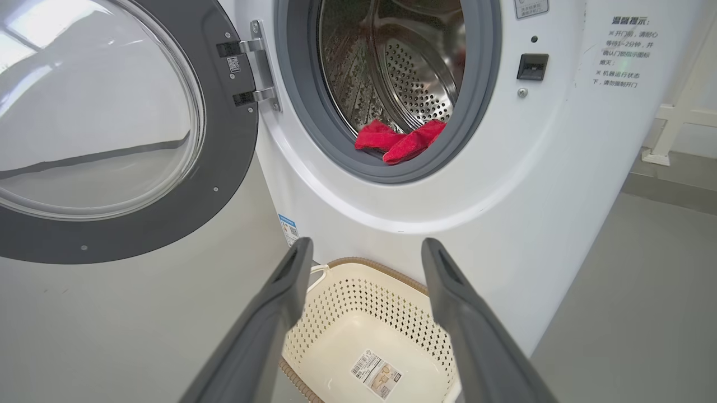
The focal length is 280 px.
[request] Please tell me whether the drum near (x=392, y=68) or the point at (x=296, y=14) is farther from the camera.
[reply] drum near (x=392, y=68)
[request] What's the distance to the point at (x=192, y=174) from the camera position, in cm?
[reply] 43.7
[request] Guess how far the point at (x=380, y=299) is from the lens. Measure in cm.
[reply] 52.2
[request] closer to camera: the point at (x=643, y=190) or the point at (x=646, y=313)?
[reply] point at (x=646, y=313)
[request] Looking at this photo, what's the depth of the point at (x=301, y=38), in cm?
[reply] 42.8
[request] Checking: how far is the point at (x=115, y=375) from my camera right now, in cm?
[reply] 48.5
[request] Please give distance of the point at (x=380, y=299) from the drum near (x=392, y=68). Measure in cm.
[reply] 52.2
